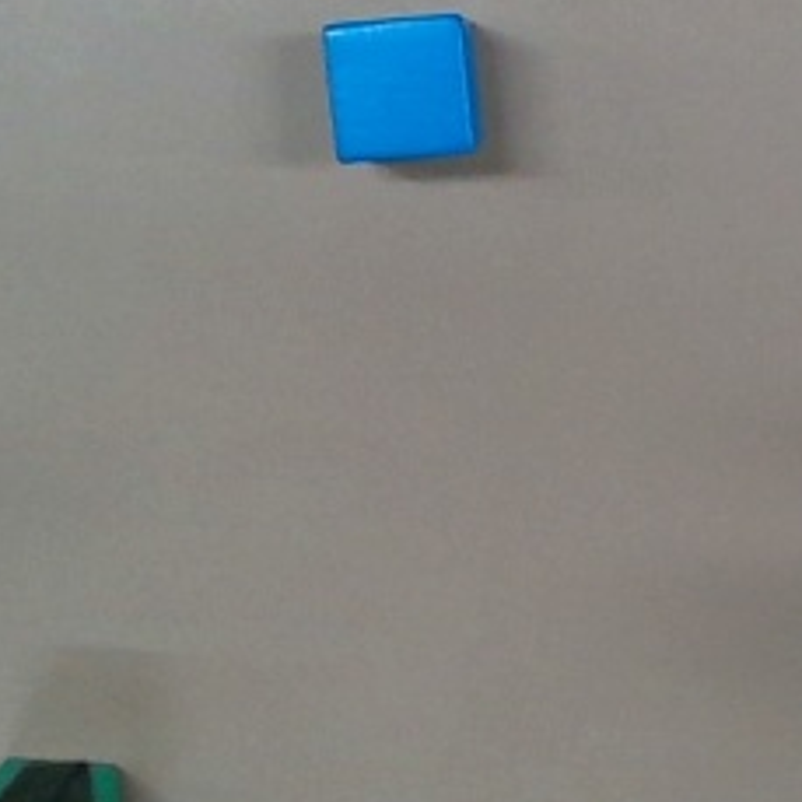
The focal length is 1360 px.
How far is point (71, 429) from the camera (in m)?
0.553
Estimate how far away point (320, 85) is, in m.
0.529
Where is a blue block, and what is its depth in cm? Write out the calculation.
Location: (397, 78)
Edges: (331, 95), (474, 82)
Size in the image = sqrt((474 - 331)**2 + (95 - 82)**2) = 144 px
Physical size ~ 5.1 cm
Depth = focal length * physical size / size in the image = 1360 * 5.1 / 144 = 48.2 cm
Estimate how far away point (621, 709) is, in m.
0.579
